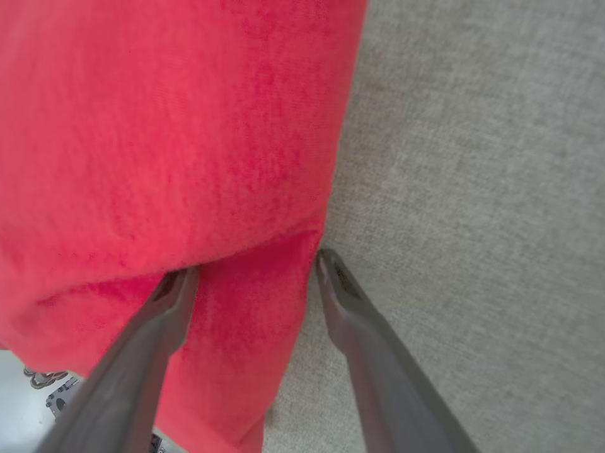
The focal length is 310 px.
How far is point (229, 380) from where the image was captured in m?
0.10

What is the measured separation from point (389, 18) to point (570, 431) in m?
0.12

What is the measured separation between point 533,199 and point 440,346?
0.05 meters

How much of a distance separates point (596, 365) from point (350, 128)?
8.8 centimetres

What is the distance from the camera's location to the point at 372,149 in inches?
3.38

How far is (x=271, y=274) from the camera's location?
0.298 feet

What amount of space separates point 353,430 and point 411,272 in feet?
0.20

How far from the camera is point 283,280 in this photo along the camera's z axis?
9.1 centimetres

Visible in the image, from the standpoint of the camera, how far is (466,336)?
9.0cm

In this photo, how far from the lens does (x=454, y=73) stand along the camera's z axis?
78 millimetres

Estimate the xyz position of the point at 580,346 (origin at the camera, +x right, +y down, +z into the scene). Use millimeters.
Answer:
(70, 30, 83)

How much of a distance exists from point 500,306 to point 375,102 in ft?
0.21

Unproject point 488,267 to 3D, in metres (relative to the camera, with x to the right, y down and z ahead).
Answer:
(0.047, 0.011, 0.085)

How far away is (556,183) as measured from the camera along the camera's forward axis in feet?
0.25

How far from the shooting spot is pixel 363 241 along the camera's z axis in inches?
3.61

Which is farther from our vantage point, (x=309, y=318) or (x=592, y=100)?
(x=309, y=318)

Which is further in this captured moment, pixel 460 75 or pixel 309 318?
pixel 309 318

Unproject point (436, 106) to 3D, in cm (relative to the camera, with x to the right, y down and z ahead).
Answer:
(3.3, -3.0, 8.0)

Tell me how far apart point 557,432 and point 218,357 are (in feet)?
0.33

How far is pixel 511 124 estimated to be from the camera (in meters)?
0.08
